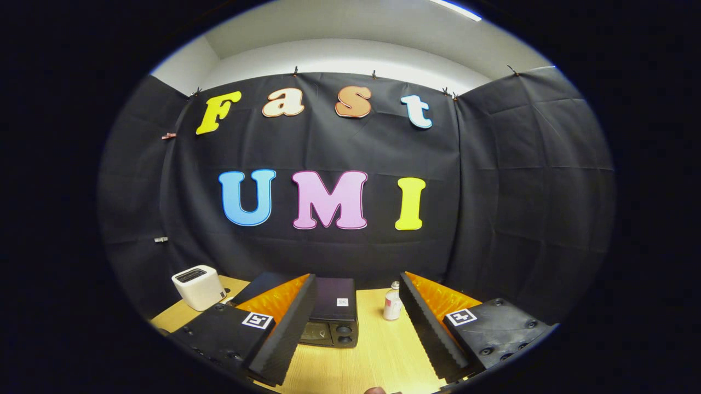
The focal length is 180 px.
[request] Camera-to-point at (254, 120) range (millimetres)? A rough figure will do.
[reply] 819 mm
[request] What is the true 3D distance from the point at (383, 328) to the point at (411, 120) (millimetres)? A rough figure will do.
[reply] 1229 mm
[request] Can you tell how far the point at (276, 151) is from the camera (millimetres)? A rough figure will do.
[reply] 854 mm
[request] Is the point at (383, 328) nearer the camera than the point at (411, 120), or is it the reverse?
[reply] The point at (383, 328)
[request] Please tell me the depth of the point at (275, 178) as seen from the camera. Answer in millimetres. A rough figure will do.
[reply] 858 mm
[request] i need the depth for the point at (431, 122)
Answer in millimetres. A rough figure will do.
[reply] 995 mm
